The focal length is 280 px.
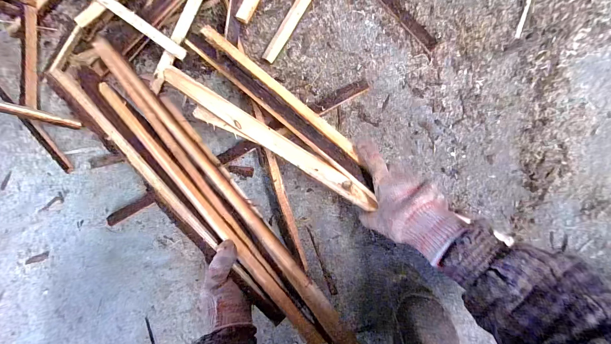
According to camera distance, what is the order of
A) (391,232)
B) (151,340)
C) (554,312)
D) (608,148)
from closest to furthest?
1. (554,312)
2. (391,232)
3. (608,148)
4. (151,340)

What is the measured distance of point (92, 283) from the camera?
0.50m

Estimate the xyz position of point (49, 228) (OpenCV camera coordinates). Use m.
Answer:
(-0.473, 0.104, 0.523)

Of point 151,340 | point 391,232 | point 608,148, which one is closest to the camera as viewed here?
point 391,232

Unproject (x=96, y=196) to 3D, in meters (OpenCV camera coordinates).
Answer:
(-0.381, 0.045, 0.516)

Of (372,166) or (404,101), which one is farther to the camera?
(404,101)

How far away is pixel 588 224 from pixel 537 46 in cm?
25.8

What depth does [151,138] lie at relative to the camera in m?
0.42

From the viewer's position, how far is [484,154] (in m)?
0.41

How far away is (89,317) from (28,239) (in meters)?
0.20

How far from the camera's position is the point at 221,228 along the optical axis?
0.41 meters

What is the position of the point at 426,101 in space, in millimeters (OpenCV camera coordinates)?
(185, -107, 432)

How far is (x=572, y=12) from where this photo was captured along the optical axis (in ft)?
1.30

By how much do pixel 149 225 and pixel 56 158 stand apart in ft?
0.73

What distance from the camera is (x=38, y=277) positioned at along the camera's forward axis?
0.53 metres

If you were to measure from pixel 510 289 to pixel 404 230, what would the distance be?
0.11 meters

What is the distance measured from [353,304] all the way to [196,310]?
10.21 inches

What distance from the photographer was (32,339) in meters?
0.51

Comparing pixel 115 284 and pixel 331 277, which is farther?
pixel 115 284

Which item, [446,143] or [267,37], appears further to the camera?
[267,37]

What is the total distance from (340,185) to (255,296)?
19.8cm

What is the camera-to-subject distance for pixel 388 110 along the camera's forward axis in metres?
0.44

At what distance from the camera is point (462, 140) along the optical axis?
42.2 cm
